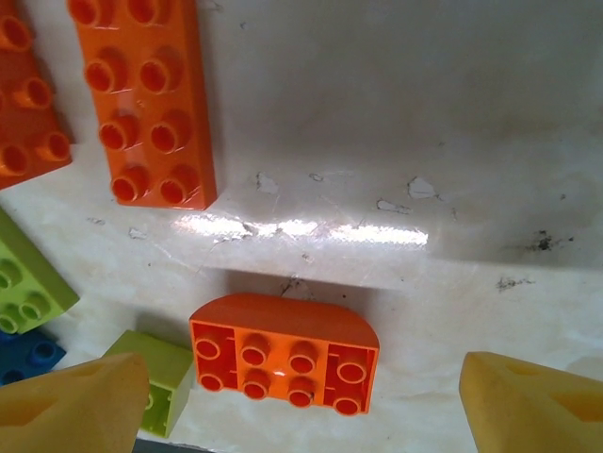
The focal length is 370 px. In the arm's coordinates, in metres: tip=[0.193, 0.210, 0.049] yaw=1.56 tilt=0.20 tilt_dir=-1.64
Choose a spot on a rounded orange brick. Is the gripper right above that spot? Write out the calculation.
Rounded orange brick: pixel (283, 354)
Where the gripper would land: (327, 281)
Offset right in the image ≈ -0.012 m
Offset up in the image ≈ -0.017 m
Image right, in the arm's axes = (cos(yaw), sin(yaw)) = (cos(1.56), sin(1.56)) = (0.011, 1.000)
Image up, in the arm's axes = (-sin(yaw), cos(yaw)) = (-1.000, 0.011)
Move = offset right × image right + offset up × image up = -0.012 × (0.011, 1.000) + (-0.017) × (-1.000, 0.011) = (0.017, -0.012) m
Goal = tip + move = (0.193, 0.210) + (0.017, -0.012) = (0.210, 0.198) m
Length of the move = √(0.017² + (-0.012)²) = 0.021 m
Lined up (within 0.02 m)? 0.021 ≥ 0.02, so no
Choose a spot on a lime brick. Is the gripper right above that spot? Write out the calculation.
Lime brick: pixel (155, 382)
Where the gripper would land: (327, 281)
Offset right in the image ≈ -0.060 m
Offset up in the image ≈ -0.037 m
Image right, in the arm's axes = (cos(yaw), sin(yaw)) = (cos(1.56), sin(1.56)) = (0.011, 1.000)
Image up, in the arm's axes = (-sin(yaw), cos(yaw)) = (-1.000, 0.011)
Move = offset right × image right + offset up × image up = -0.060 × (0.011, 1.000) + (-0.037) × (-1.000, 0.011) = (0.036, -0.060) m
Goal = tip + move = (0.193, 0.210) + (0.036, -0.060) = (0.229, 0.150) m
Length of the move = √(0.036² + (-0.060)²) = 0.070 m
Lined up (within 0.02 m)? 0.070 ≥ 0.02, so no
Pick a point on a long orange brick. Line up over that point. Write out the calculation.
Long orange brick: pixel (146, 99)
Where the gripper would land: (327, 281)
Offset right in the image ≈ -0.051 m
Offset up in the image ≈ 0.061 m
Image right, in the arm's axes = (cos(yaw), sin(yaw)) = (cos(1.56), sin(1.56)) = (0.011, 1.000)
Image up, in the arm's axes = (-sin(yaw), cos(yaw)) = (-1.000, 0.011)
Move = offset right × image right + offset up × image up = -0.051 × (0.011, 1.000) + 0.061 × (-1.000, 0.011) = (-0.062, -0.050) m
Goal = tip + move = (0.193, 0.210) + (-0.062, -0.050) = (0.131, 0.160) m
Length of the move = √((-0.062)² + (-0.050)²) = 0.080 m
Lined up already (within 0.02 m)? 0.080 ≥ 0.02, so no
